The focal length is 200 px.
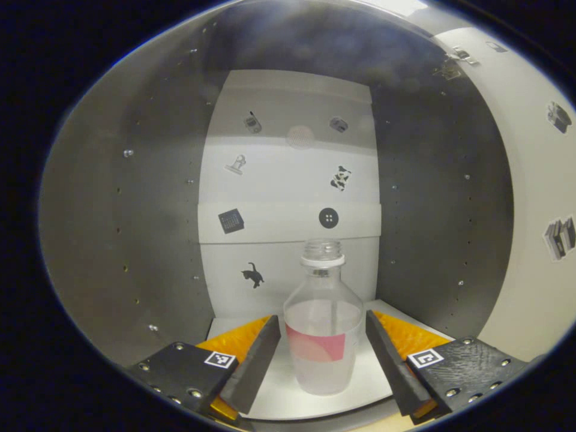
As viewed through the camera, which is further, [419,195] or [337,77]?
[337,77]

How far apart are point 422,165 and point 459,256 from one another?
17.5cm

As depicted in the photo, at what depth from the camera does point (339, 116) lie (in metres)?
0.359

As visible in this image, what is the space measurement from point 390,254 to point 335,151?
26.3 cm

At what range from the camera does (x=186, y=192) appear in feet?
0.866

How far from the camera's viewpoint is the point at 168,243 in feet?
0.657

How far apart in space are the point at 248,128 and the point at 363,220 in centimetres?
31.3

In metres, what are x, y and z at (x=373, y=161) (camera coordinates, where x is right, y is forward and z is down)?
(0.180, 0.368, -0.137)

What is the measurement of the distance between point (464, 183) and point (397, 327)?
0.732ft

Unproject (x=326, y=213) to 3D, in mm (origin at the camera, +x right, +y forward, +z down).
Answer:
(72, 353, -5)

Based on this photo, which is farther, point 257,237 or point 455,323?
point 257,237

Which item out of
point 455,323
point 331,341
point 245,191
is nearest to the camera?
point 331,341

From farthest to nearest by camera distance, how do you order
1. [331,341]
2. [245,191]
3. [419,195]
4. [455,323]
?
1. [245,191]
2. [419,195]
3. [455,323]
4. [331,341]

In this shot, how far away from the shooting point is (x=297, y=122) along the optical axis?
348 millimetres

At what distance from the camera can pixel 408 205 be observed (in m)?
0.287

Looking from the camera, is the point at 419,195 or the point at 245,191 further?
the point at 245,191

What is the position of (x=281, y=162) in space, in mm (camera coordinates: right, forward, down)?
(-14, 345, -112)

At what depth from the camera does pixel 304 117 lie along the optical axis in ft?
1.147

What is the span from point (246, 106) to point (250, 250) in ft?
1.076

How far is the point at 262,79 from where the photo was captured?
1.099 ft

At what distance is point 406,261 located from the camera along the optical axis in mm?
290

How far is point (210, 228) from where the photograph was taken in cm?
32.8

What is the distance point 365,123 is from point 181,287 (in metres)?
0.493
